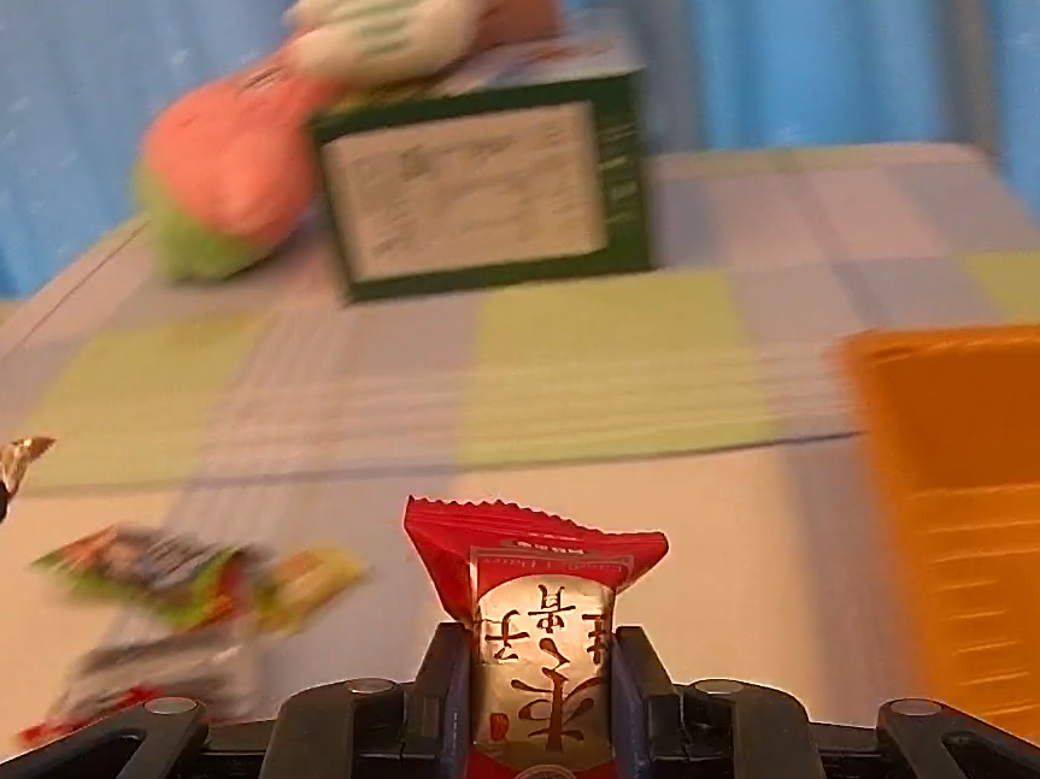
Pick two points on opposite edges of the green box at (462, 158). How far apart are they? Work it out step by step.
True size ≈ 19.1 cm
Edges: (320, 173), (641, 140)
Size in pixels = √((641 - 320)² + (173 - 140)²) = 323 px
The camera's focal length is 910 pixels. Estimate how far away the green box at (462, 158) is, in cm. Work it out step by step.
Distance = focal length × true size / size in pixels = 910 × 19.1 / 323 = 53.8 cm
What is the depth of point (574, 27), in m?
0.61
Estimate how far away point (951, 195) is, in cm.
58.9
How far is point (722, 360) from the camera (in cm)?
45.2
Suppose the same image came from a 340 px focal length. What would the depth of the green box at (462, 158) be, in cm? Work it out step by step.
Distance = focal length × true size / size in pixels = 340 × 19.1 / 323 = 20.1 cm
